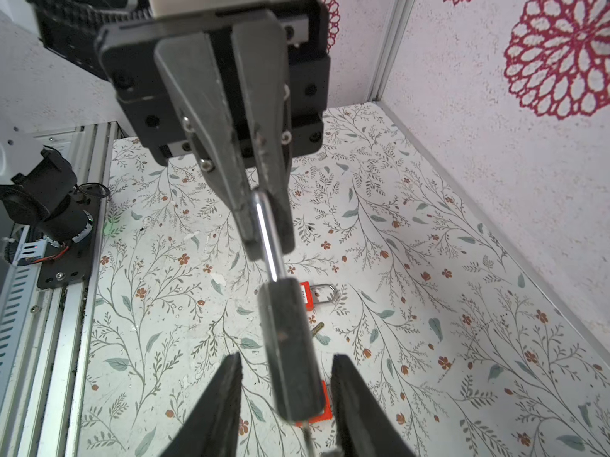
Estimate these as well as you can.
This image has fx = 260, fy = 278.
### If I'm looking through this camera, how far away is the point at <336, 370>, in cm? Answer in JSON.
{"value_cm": 8.9}

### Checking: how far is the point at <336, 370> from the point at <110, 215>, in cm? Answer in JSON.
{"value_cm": 53.6}

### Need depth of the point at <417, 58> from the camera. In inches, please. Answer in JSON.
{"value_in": 26.0}

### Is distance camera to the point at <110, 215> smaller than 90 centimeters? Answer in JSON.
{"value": true}

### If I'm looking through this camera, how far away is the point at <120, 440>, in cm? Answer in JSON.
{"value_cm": 29.7}

